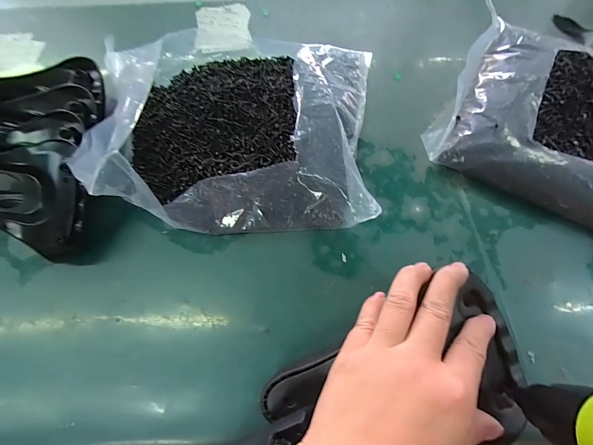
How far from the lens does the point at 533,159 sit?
0.945ft

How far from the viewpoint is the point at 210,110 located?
323 millimetres

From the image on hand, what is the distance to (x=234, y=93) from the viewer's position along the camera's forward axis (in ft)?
1.066

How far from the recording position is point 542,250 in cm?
28.9

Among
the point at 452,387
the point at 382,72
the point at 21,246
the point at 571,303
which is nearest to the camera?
the point at 452,387

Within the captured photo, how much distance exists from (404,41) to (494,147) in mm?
179

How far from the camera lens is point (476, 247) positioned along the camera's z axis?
11.46 inches

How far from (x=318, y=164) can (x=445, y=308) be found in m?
0.163

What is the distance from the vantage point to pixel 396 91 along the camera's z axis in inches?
13.95

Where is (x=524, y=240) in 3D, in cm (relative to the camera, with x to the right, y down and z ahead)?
(21.3, 1.7, 29.1)

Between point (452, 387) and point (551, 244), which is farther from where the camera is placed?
point (551, 244)

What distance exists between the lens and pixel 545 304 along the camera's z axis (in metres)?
0.272

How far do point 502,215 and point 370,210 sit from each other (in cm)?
13.5

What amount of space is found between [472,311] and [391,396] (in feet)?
0.360

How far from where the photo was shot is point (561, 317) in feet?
0.875

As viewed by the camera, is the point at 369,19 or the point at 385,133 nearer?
the point at 385,133

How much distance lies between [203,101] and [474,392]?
33.3cm

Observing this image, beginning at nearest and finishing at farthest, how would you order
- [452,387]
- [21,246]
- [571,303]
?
[452,387]
[571,303]
[21,246]

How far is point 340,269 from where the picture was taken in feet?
0.944

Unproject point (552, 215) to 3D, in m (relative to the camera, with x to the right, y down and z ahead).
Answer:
(0.244, -0.007, 0.296)

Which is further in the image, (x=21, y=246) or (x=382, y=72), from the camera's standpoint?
(x=382, y=72)

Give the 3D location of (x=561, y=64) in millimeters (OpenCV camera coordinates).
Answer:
(274, -163, 320)

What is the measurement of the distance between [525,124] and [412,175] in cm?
11.2
